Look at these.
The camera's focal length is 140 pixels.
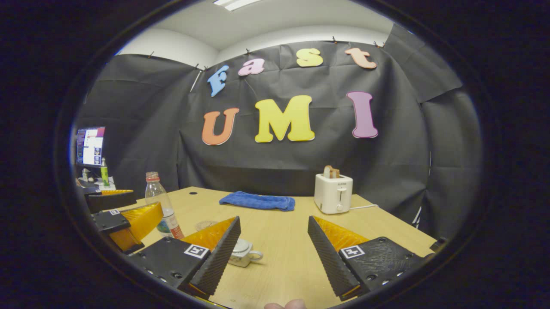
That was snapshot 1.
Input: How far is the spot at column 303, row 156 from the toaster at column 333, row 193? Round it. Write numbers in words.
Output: thirty-one centimetres
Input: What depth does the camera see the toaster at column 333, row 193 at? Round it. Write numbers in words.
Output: forty-six centimetres
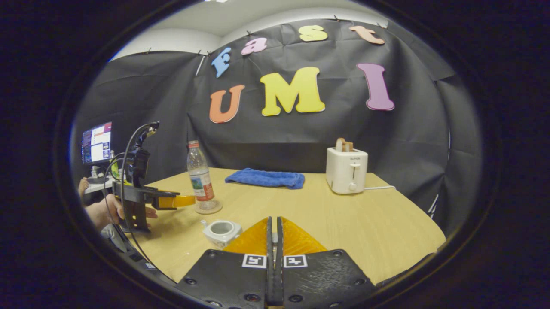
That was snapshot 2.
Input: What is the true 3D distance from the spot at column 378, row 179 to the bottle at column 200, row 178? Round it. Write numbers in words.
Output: sixty-eight centimetres
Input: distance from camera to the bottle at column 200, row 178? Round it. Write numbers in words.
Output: thirty-three centimetres
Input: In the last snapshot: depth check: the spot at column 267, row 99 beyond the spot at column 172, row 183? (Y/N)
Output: Y
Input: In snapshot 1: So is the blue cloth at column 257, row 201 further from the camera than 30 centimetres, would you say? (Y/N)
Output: Y
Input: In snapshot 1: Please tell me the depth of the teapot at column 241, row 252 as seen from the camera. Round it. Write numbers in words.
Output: twenty centimetres
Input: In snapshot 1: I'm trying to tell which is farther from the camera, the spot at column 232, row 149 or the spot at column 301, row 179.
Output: the spot at column 232, row 149
